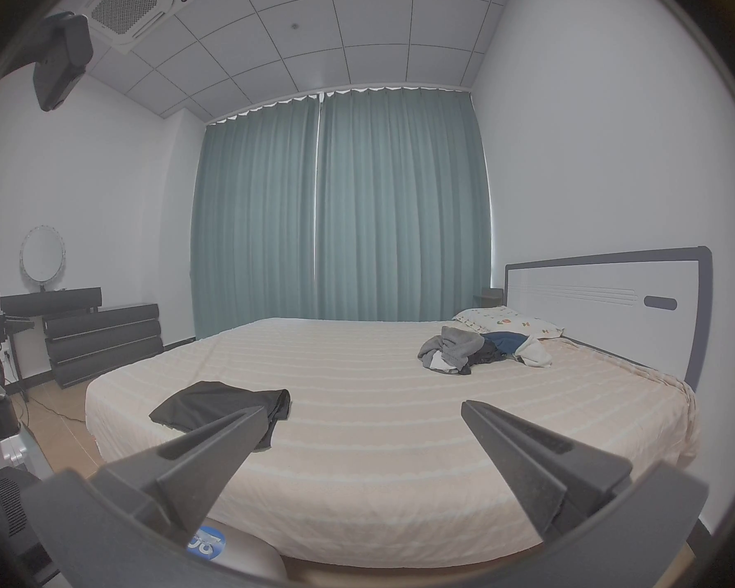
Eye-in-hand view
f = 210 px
Tell me the distance between the camera and point (188, 262).
Answer: Depth: 2.06 m.
Tell me the distance between the camera and point (519, 187).
Answer: Depth: 1.33 m.
Tell me the distance between the camera and point (214, 181).
Answer: Depth: 2.02 m.
Tell me the distance between the camera and point (354, 130).
Answer: Depth: 1.89 m.
Tell me the distance between the camera and point (238, 206).
Answer: Depth: 2.02 m.
